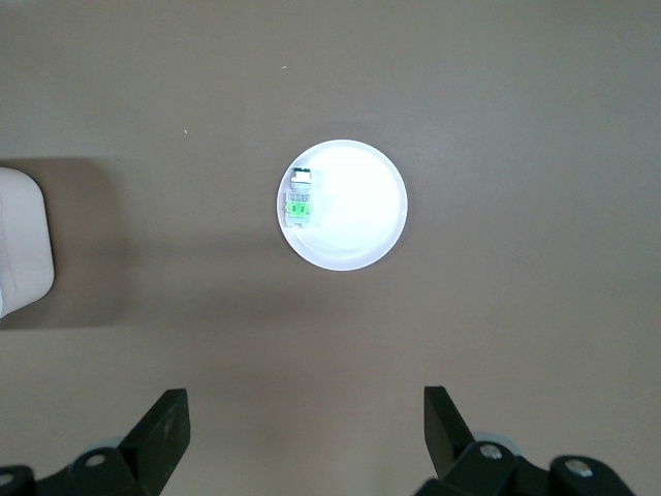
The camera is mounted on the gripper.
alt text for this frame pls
Wrist camera view of a small clear and green part on a round white dish, with black gripper fingers at the bottom.
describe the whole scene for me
A round white dish sits on a plain grey-brown surface with a small clear and green part on it. A white rounded object is cut off at the left edge and casts a shadow. Two black gripper fingers come in from the bottom corners.
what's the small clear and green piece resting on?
It's resting on the round white plate or dish, near its left edge.
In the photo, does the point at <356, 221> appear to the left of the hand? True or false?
False
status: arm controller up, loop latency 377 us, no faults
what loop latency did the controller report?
377 us
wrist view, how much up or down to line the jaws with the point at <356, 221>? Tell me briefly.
0.051 metres up.
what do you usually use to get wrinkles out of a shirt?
An iron or a steamer
